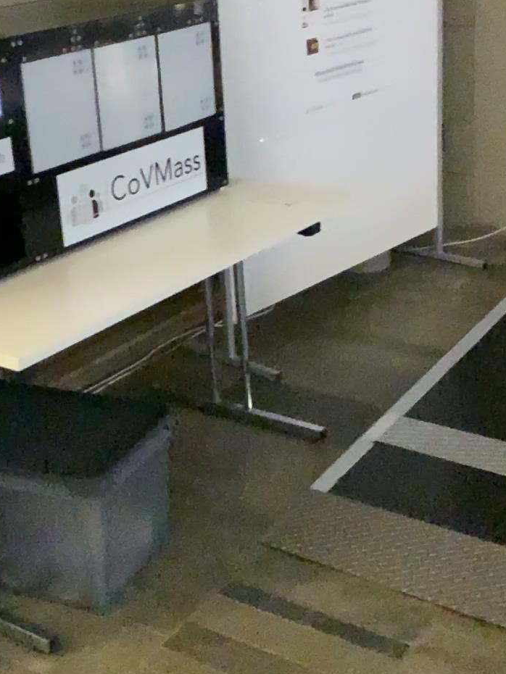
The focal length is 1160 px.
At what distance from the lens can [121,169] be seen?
275 centimetres

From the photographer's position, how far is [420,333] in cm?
390

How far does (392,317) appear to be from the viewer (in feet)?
13.4

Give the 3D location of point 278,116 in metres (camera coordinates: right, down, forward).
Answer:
(0.08, -0.71, 3.69)

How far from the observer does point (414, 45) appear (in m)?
4.15

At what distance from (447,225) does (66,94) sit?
2459mm

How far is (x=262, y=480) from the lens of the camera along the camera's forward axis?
121 inches

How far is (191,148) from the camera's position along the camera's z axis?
2958 millimetres

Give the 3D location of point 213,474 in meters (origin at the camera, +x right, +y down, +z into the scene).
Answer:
(-0.11, 0.36, 3.12)

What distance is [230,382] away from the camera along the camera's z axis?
141 inches

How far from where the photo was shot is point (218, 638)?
2.48 m

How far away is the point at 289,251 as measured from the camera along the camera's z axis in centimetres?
390

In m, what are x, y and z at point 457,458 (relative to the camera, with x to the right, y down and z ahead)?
(0.54, 0.31, 3.07)
